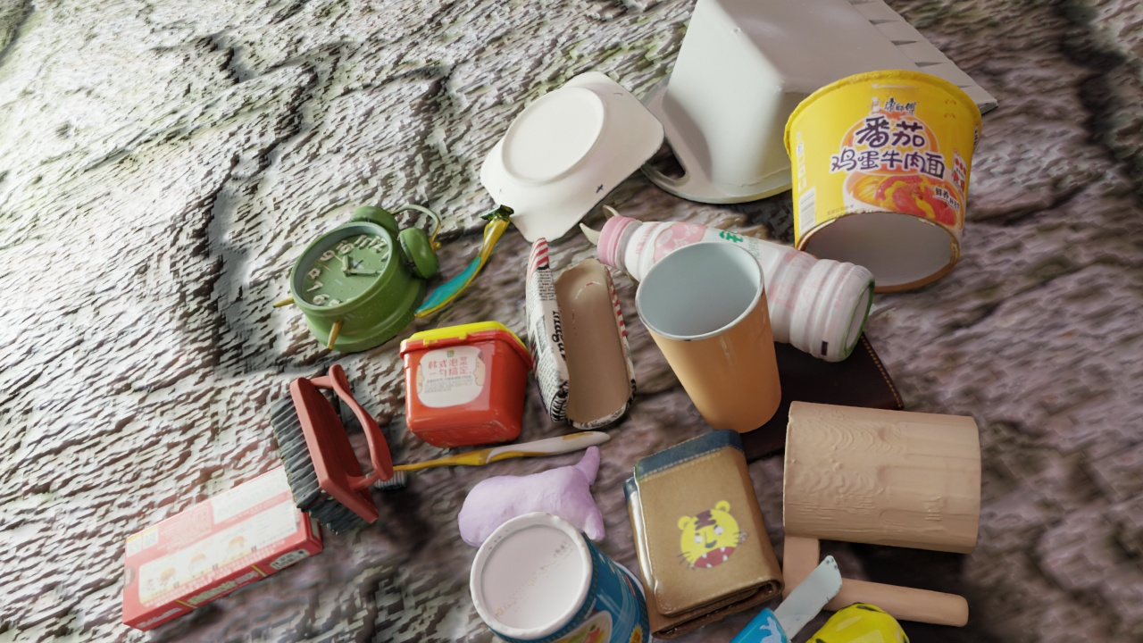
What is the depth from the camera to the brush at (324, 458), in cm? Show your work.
Edges: (302, 377), (355, 527)
Physical span parallel to the image plane ≈ 12.3 cm
Span in the image = √((355 - 302)² + (527 - 377)²) = 159 px
Focal length ≈ 820 px
Distance = focal length · physical span / span in the image = 820 · 12.3 / 159 = 63.4 cm
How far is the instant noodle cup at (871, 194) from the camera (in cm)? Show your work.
Edges: (882, 70), (882, 292)
Physical span parallel to the image plane ≈ 16.0 cm
Span in the image = 292 - 70 = 222 px
Distance = focal length · physical span / span in the image = 820 · 16.0 / 222 = 59.1 cm
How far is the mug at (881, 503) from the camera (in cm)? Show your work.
Edges: (900, 411), (900, 620)
Physical span parallel to the image plane ≈ 12.5 cm
Span in the image = 620 - 411 = 209 px
Distance = focal length · physical span / span in the image = 820 · 12.5 / 209 = 49.0 cm
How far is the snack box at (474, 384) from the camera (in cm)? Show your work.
Edges: (403, 364), (532, 364)
Physical span parallel to the image plane ≈ 9.9 cm
Span in the image = 532 - 403 = 129 px
Distance = focal length · physical span / span in the image = 820 · 9.9 / 129 = 62.9 cm
